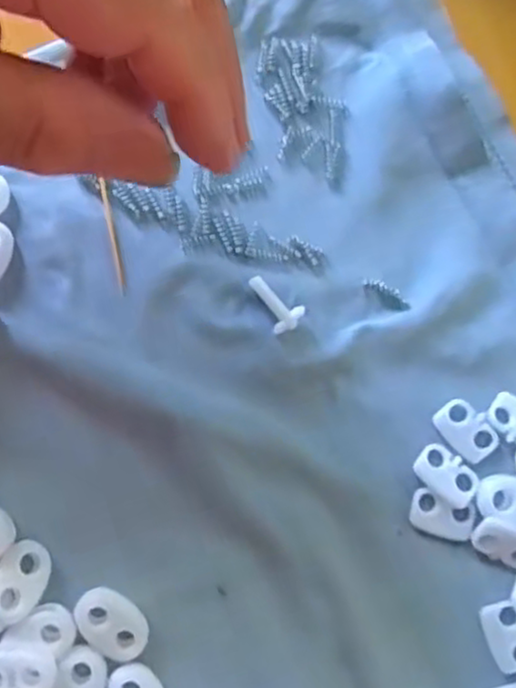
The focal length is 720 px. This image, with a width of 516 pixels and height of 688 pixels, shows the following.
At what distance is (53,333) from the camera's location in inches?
8.47

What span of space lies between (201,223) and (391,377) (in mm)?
75

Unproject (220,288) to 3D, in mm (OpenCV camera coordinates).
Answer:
(-12, -18, 223)

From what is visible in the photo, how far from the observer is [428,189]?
22.9 cm

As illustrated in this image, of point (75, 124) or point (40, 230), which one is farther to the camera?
point (40, 230)

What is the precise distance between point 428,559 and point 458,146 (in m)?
0.124

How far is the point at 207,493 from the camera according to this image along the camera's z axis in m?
0.216

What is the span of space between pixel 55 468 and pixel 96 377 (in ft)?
0.096

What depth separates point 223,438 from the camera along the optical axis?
218mm

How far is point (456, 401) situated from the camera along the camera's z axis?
0.739 feet

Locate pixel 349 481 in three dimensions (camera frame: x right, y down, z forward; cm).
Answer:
(2.7, 4.0, 22.3)

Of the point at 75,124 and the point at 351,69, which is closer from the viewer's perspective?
the point at 75,124

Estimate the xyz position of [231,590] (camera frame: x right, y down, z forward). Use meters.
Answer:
(-0.008, 0.070, 0.217)

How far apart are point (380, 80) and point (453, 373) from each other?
0.095 metres

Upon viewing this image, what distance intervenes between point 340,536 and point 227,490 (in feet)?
0.115

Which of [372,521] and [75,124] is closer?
[75,124]

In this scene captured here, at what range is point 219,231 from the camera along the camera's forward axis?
22.4 centimetres

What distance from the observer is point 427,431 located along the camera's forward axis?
22.7 cm

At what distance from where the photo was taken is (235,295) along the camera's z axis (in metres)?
0.223

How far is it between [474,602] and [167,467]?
9.5cm

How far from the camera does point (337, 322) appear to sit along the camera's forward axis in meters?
0.226
